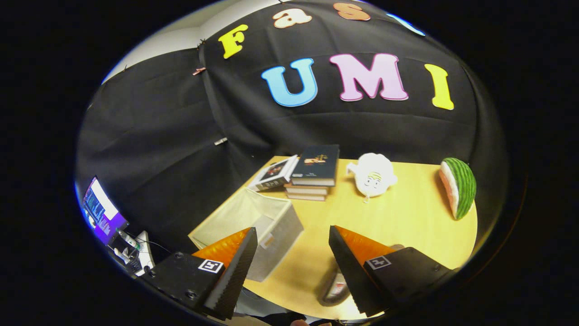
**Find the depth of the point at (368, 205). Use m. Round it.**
0.46 m.

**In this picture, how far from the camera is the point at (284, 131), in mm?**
921 mm.

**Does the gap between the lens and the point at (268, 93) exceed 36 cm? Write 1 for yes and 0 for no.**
1

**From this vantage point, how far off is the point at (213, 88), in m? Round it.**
0.89 m.

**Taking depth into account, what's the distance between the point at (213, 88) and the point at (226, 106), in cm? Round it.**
24 cm.

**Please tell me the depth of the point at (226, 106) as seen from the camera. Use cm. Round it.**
95 cm.

